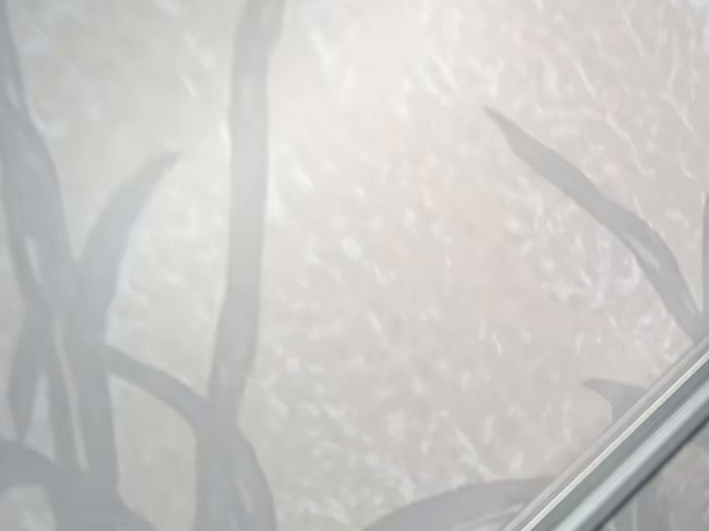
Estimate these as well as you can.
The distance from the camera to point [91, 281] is 42.2 centimetres.
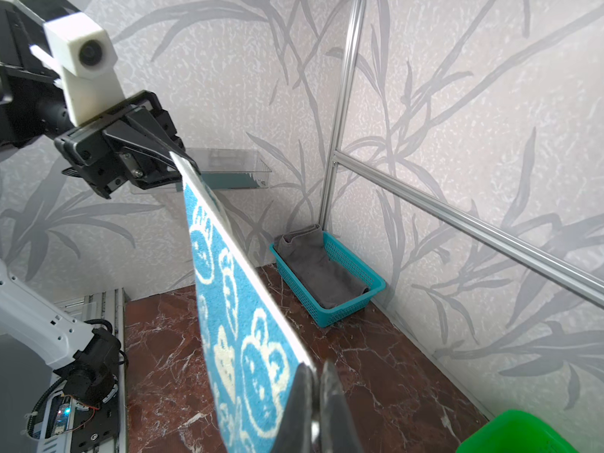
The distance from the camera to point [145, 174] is 27.5 centimetres.
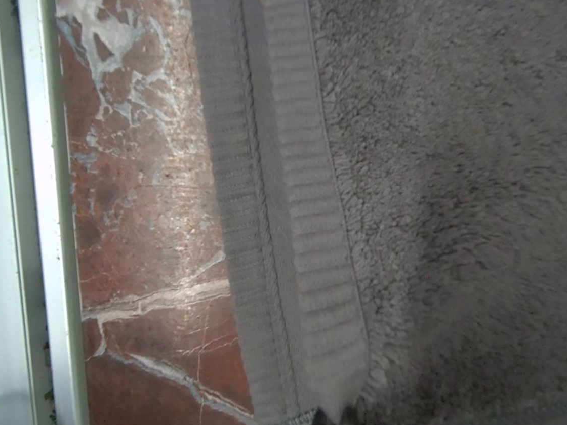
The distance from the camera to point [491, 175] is 11.6 centimetres.
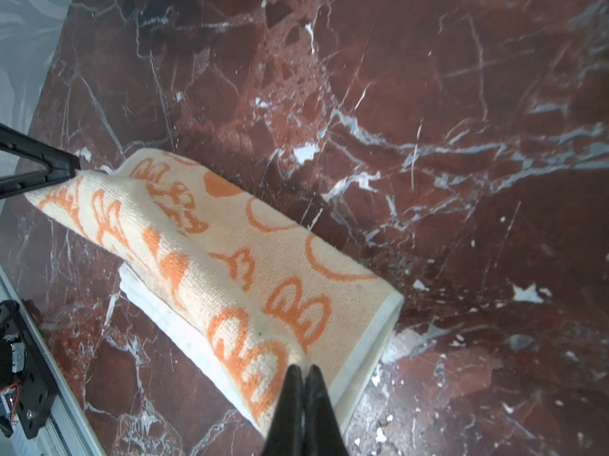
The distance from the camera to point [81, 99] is 37.4 centimetres.
